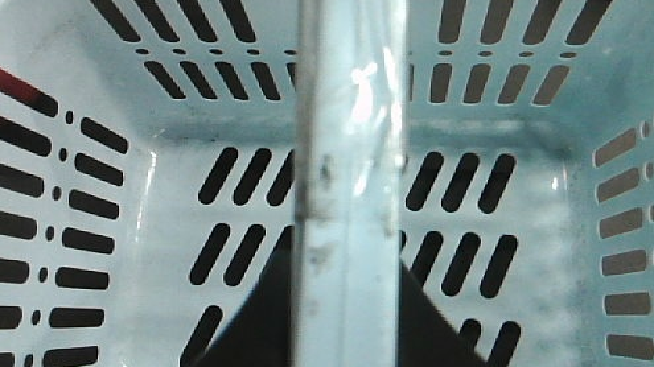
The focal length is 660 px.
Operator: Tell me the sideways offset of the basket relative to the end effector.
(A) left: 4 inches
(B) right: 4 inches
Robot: A
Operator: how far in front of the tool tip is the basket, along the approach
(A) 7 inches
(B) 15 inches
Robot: A
